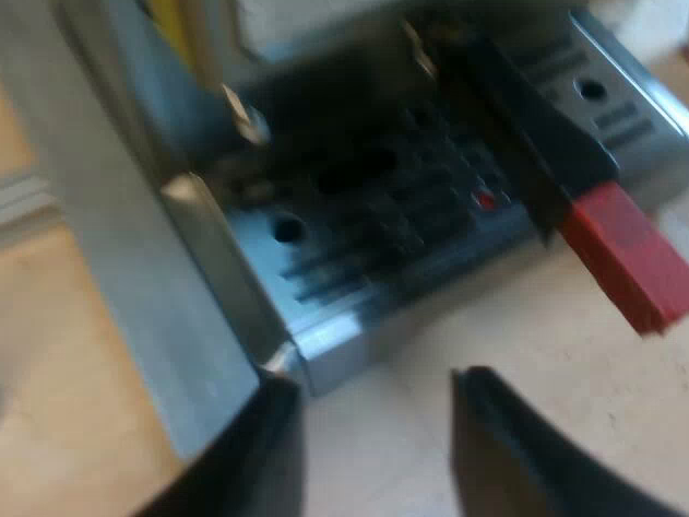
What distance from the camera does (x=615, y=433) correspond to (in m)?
0.357

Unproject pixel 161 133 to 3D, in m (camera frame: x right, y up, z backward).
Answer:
(-0.097, 0.066, -0.357)

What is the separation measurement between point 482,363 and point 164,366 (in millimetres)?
173

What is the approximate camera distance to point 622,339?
38.5 cm

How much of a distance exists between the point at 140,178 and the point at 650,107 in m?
0.297

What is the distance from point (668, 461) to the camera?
0.352 m

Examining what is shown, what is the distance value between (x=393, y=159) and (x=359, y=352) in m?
0.109

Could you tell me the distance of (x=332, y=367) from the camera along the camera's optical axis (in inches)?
13.25

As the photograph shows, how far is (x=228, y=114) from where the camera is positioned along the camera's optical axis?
359mm

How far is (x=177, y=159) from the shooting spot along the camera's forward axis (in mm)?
362

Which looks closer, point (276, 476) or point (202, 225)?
point (276, 476)

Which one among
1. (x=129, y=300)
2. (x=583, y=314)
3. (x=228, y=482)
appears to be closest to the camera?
(x=228, y=482)

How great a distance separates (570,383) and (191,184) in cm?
23.5

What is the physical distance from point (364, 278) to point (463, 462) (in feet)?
0.747

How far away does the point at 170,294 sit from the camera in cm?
33.1

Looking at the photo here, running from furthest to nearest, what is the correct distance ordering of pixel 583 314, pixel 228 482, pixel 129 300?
pixel 583 314 → pixel 129 300 → pixel 228 482

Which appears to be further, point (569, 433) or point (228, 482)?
point (569, 433)

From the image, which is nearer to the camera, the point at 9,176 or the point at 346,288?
the point at 346,288

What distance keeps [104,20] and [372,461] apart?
247 mm

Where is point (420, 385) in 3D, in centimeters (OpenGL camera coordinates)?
(4.3, -7.1, -36.8)

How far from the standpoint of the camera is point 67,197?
354 mm

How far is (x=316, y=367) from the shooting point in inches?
12.74

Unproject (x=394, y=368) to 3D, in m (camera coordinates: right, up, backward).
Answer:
(0.028, -0.062, -0.371)
